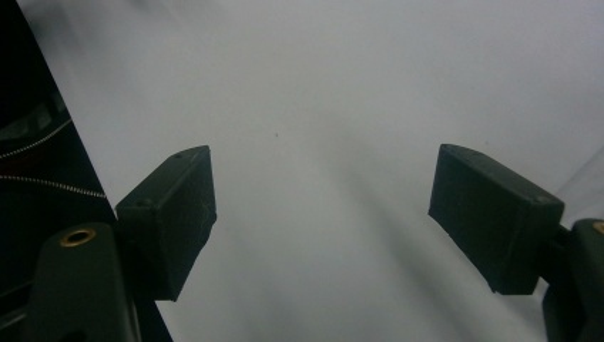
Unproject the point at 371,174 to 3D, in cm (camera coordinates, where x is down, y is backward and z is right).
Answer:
(0.2, -16.2, 3.6)

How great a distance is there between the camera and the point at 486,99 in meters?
0.158

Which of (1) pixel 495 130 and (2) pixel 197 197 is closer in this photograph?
(2) pixel 197 197

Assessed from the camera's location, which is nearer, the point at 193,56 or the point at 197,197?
the point at 197,197

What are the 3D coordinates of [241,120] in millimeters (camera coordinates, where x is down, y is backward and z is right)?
(-32, -198, -38)

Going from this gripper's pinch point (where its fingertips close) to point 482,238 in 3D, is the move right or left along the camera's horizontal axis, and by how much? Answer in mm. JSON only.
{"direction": "right", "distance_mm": 40}

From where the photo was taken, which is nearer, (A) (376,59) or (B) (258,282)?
(B) (258,282)

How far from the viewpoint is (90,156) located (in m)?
0.226

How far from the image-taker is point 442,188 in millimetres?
100

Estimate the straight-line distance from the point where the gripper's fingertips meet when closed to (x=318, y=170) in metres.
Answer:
0.059

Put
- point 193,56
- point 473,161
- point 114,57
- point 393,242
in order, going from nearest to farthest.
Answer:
point 473,161 < point 393,242 < point 193,56 < point 114,57

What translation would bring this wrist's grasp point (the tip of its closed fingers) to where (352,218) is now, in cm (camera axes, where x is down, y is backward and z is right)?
(1.8, -4.4, 1.7)

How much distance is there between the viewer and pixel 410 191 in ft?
0.502

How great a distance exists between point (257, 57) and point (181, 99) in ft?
0.201

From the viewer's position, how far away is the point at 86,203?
23.8 centimetres

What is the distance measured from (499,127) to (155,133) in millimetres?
209

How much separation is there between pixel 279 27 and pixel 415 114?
115 millimetres

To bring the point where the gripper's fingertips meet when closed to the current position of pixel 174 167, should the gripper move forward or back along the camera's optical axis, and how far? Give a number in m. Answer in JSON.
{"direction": "back", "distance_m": 0.025}

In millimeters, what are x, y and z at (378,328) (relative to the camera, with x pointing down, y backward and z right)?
(70, -137, 34)

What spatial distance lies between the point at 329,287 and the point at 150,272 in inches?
3.81

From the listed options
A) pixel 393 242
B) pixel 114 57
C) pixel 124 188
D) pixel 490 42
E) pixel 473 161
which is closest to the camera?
pixel 473 161

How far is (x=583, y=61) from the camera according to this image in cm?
15.1

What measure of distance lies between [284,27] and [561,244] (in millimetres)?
199

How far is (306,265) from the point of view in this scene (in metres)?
0.156

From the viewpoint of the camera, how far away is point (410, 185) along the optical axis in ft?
0.505

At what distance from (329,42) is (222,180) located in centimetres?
11.1

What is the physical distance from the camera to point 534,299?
12.4 centimetres
